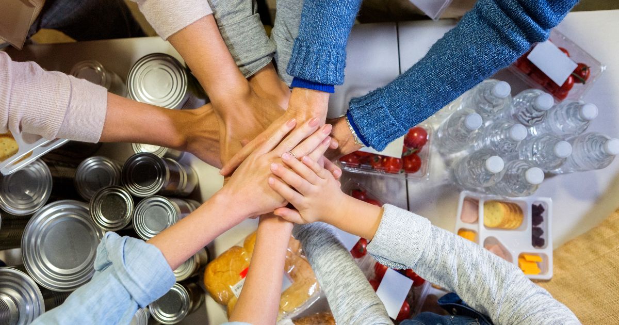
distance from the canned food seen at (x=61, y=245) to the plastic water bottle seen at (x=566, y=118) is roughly 777mm
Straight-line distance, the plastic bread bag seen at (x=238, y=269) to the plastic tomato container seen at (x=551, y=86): 578mm.
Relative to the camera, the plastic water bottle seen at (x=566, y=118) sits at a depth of 658mm.
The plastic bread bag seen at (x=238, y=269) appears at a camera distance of 661mm.
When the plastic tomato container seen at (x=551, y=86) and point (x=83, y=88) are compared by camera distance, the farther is the plastic tomato container seen at (x=551, y=86).
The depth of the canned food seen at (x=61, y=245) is 603mm.
